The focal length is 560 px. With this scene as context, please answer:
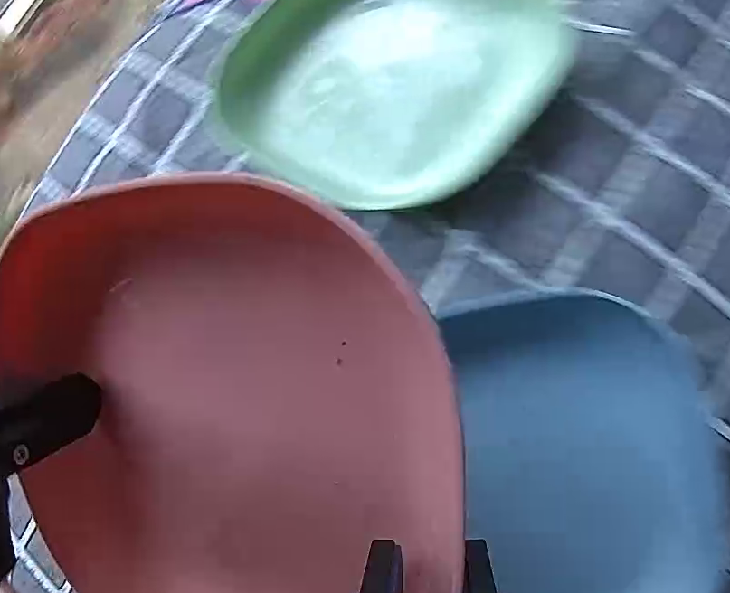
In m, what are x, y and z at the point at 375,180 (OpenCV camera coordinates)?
(0.004, -0.045, 0.210)

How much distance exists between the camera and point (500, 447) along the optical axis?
0.184 m

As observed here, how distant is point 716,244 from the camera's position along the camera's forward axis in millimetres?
175

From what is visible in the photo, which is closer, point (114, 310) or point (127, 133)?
point (114, 310)

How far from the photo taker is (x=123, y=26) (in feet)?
4.012

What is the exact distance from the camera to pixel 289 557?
13.2cm

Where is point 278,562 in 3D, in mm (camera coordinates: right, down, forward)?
(-24, 69, 133)

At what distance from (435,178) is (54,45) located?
1.591 meters

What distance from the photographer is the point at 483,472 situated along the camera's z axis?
183mm

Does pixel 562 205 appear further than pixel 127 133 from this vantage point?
No

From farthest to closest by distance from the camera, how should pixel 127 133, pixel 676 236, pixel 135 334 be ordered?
1. pixel 127 133
2. pixel 676 236
3. pixel 135 334

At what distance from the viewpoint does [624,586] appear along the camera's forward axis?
0.532ft

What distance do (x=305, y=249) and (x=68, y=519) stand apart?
11.7 cm

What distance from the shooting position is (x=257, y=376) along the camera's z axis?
133mm

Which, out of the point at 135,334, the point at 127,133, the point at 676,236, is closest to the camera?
the point at 135,334

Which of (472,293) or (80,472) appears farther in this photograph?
(472,293)

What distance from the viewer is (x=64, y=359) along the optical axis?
0.497 feet

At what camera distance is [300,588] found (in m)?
0.132

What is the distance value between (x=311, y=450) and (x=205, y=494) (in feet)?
0.121

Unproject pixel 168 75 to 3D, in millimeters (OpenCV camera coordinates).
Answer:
(-101, -116, 258)

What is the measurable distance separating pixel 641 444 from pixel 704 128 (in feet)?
0.421

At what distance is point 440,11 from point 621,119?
9.3cm

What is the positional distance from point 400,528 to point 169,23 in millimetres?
280
